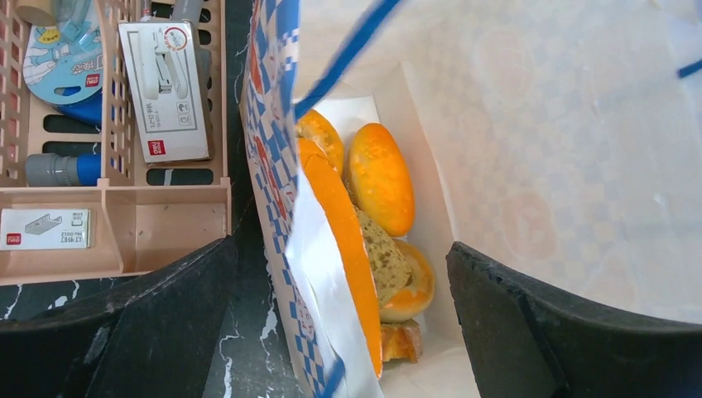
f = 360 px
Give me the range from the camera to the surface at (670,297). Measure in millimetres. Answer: Looks like 182 mm.
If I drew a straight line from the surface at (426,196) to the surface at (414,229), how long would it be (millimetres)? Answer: 42 mm or so.
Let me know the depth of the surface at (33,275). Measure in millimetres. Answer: The camera is 264 mm from the surface at (33,275).
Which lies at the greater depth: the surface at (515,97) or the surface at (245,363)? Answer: The surface at (245,363) sits farther back.
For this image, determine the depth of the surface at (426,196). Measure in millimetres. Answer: Close to 352 mm.
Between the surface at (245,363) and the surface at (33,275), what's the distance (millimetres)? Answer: roughly 185 mm
